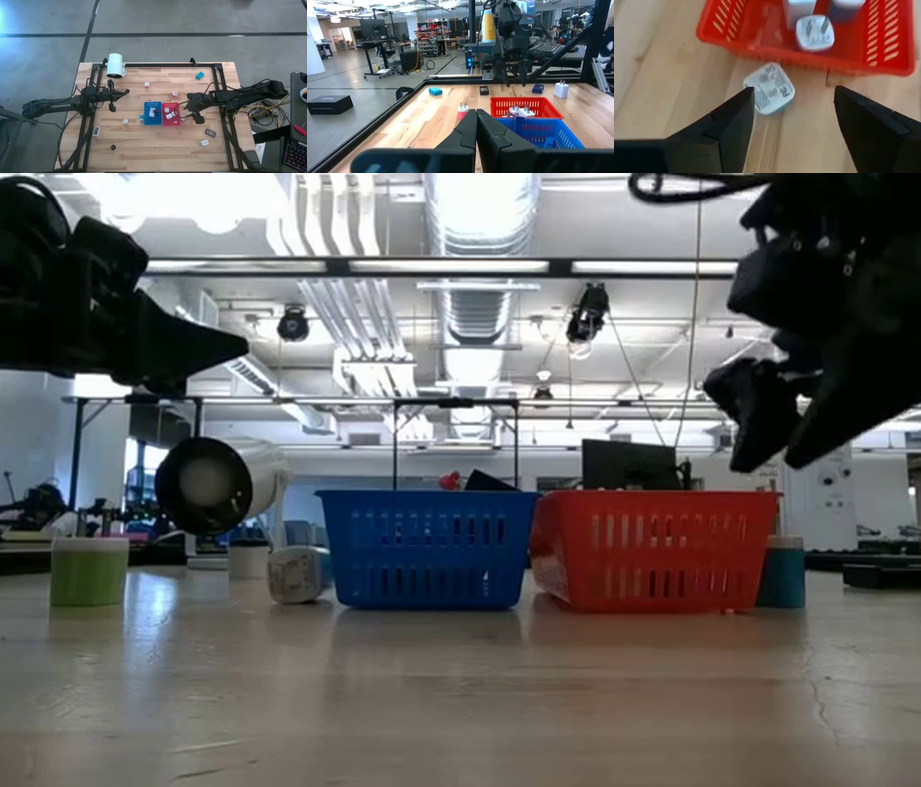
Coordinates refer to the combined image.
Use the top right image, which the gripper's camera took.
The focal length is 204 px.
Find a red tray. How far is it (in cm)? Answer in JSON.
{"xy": [767, 21], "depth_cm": 20.8}
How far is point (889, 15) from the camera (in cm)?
17.2
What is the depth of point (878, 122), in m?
0.068
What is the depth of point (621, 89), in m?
0.190
